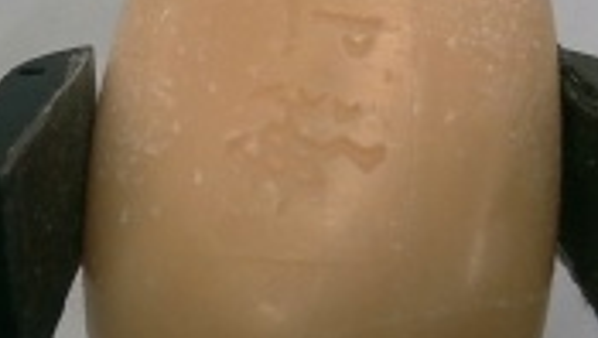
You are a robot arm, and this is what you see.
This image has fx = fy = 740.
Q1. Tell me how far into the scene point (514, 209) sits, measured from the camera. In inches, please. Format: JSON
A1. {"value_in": 3.3}

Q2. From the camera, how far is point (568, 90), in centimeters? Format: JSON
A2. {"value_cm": 9.7}

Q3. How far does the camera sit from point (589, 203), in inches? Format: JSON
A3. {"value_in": 3.6}

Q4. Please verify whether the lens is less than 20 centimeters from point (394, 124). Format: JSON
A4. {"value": true}

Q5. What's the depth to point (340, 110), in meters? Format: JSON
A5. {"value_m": 0.080}

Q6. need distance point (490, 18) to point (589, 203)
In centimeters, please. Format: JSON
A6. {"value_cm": 2.6}

